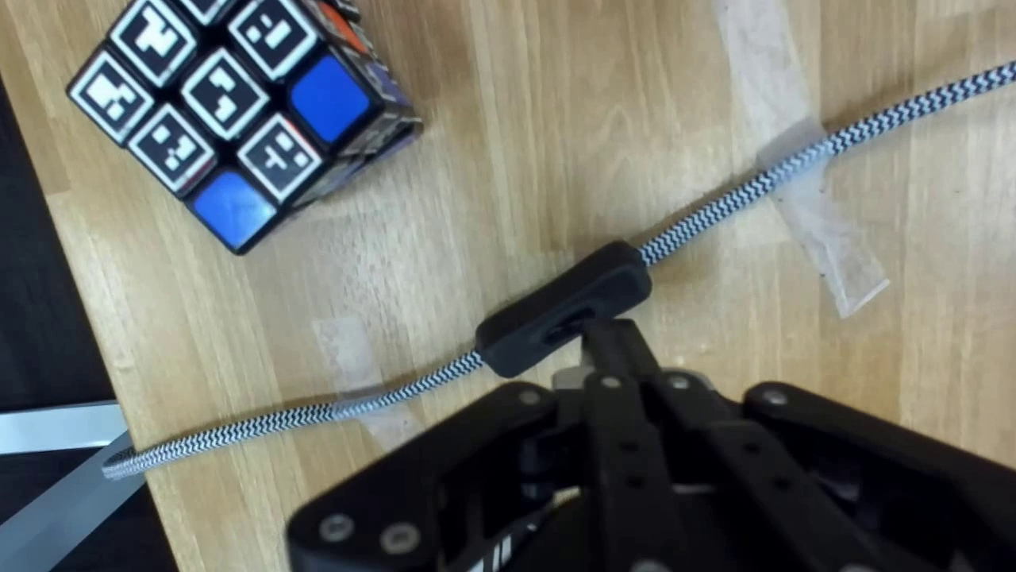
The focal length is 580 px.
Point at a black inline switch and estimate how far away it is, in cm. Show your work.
Position in the image: (605, 284)
Opposite edges: (482, 357), (643, 262)
Span in pixels = √((643 - 482)² + (357 - 262)²) = 187 px
Actual span ≈ 5.8 cm
Distance = focal length · actual span / span in pixels = 580 · 5.8 / 187 = 18.0 cm
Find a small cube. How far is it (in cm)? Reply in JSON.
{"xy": [241, 90], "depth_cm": 12.9}
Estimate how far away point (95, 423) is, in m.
1.04
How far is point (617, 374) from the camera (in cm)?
13.2
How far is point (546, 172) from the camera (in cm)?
18.2
